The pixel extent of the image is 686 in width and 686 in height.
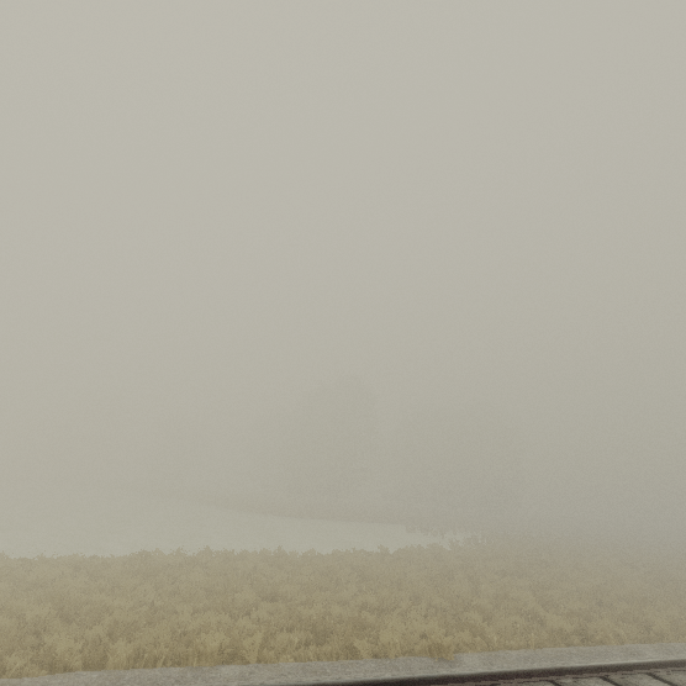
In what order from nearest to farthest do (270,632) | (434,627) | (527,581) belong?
(270,632) < (434,627) < (527,581)

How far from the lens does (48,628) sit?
28.0 ft

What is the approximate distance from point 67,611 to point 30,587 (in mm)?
2571

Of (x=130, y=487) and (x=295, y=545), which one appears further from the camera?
(x=130, y=487)

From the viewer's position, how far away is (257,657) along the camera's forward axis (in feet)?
26.0

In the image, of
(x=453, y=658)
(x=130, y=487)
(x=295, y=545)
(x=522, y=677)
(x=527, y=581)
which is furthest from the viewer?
(x=130, y=487)

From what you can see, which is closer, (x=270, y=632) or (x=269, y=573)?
(x=270, y=632)

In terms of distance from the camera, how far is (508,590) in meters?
14.5

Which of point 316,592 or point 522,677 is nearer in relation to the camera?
point 522,677

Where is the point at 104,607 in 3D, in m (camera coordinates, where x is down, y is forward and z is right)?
(6.78, 9.72, -6.03)

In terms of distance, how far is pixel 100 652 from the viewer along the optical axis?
7.49 m

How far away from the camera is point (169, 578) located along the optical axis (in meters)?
12.5

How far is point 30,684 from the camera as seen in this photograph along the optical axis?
6036 mm

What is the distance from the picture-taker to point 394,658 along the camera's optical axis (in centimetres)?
832
